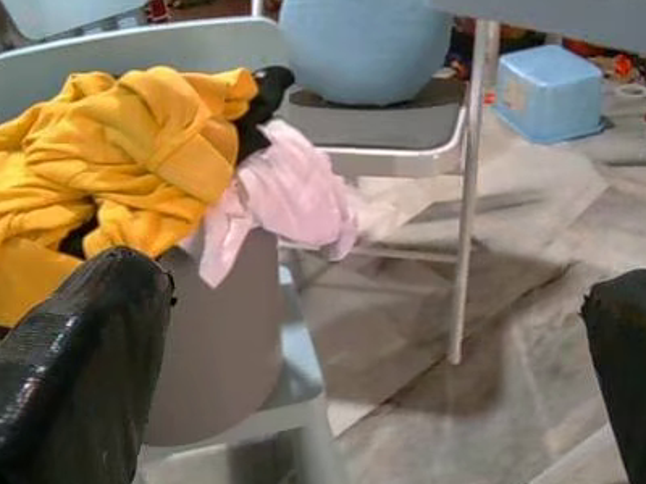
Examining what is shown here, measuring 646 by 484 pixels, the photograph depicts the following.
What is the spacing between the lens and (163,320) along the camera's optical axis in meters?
0.097

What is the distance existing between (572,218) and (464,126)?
1.782ft

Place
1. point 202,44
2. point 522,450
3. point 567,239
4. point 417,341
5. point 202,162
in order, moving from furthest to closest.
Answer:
point 567,239, point 417,341, point 522,450, point 202,44, point 202,162

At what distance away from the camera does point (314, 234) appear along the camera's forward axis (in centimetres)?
60.9

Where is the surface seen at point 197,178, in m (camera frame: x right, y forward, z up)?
(-0.098, 0.521, 0.049)

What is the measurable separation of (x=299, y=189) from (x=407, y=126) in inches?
19.55

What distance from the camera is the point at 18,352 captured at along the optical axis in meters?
0.069

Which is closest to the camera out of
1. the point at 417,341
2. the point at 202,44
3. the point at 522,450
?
the point at 202,44

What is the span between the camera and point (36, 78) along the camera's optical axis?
806 millimetres

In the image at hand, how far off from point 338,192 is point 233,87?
0.448ft

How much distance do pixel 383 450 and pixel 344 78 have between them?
24.31 inches

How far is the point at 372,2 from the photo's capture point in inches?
43.26

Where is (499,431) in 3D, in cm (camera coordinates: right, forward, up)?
(28.6, 104.3, -30.7)

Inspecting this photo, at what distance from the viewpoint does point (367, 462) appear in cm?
101.8

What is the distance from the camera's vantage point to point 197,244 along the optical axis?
529 mm

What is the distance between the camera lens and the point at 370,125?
1067 millimetres

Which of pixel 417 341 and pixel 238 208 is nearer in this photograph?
pixel 238 208

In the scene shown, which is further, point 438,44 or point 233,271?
point 438,44

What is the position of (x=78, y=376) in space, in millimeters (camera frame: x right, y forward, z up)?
(-26, 69, -14)

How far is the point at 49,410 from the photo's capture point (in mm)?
63

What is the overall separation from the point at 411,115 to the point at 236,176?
1.952 ft

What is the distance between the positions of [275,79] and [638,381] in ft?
2.137
